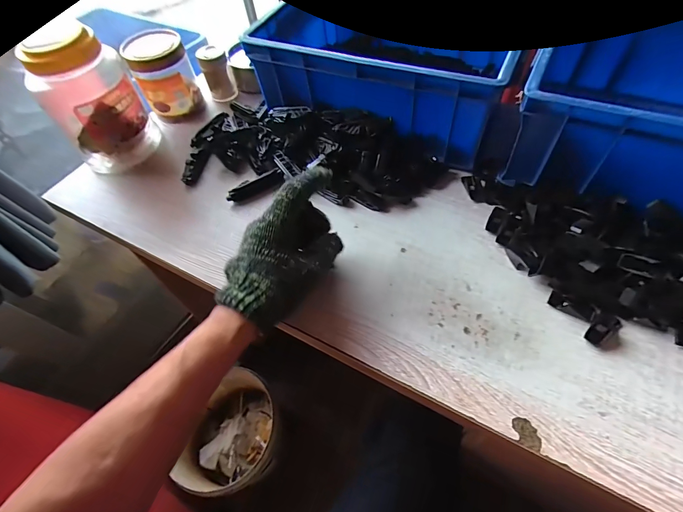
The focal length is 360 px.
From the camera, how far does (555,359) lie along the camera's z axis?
1.094ft

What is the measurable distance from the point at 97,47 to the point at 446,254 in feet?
1.663

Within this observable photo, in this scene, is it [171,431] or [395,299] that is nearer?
[171,431]

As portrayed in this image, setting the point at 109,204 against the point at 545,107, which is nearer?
the point at 545,107

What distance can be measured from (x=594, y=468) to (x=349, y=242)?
0.298 metres

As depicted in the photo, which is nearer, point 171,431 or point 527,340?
point 171,431

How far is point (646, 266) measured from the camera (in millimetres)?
347

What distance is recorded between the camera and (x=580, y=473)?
0.285m

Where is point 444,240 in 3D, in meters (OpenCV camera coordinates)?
(0.120, -0.018, 0.417)

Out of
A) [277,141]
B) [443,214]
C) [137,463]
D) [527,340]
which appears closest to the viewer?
[137,463]

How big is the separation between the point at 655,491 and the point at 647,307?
155mm

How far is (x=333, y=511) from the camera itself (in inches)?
17.67

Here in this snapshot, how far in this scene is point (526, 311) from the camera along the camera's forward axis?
0.362m

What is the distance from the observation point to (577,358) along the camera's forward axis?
0.331 m

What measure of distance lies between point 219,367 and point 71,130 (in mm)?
436

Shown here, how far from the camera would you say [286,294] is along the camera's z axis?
317mm

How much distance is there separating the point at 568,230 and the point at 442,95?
200 millimetres

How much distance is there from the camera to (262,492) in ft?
2.938

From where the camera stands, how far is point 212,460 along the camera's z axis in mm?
868

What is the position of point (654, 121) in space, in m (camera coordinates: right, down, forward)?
(0.284, -0.122, 0.324)

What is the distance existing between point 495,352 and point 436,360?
56 millimetres

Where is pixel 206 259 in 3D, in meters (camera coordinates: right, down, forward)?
(-0.172, 0.005, 0.454)

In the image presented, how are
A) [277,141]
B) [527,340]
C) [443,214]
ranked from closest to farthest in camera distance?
[527,340] → [443,214] → [277,141]
